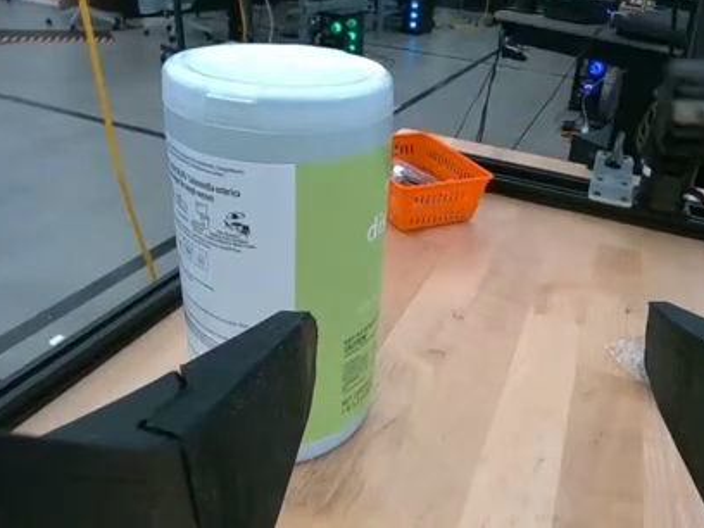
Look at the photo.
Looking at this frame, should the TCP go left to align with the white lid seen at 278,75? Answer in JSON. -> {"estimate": true}
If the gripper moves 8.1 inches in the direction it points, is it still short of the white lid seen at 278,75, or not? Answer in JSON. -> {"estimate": false}
